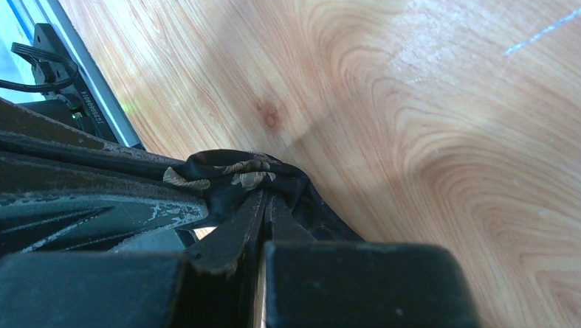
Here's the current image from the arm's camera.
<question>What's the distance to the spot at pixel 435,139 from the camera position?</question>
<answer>around 11.1 cm</answer>
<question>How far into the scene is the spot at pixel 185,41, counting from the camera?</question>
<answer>around 17.4 cm</answer>
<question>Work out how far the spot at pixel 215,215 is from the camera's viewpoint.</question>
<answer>around 13.1 cm</answer>
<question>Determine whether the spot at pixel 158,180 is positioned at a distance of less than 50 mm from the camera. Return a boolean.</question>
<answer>false</answer>
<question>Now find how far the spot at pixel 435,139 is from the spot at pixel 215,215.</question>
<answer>around 8.9 cm</answer>
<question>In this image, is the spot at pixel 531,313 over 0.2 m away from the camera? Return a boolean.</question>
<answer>false</answer>
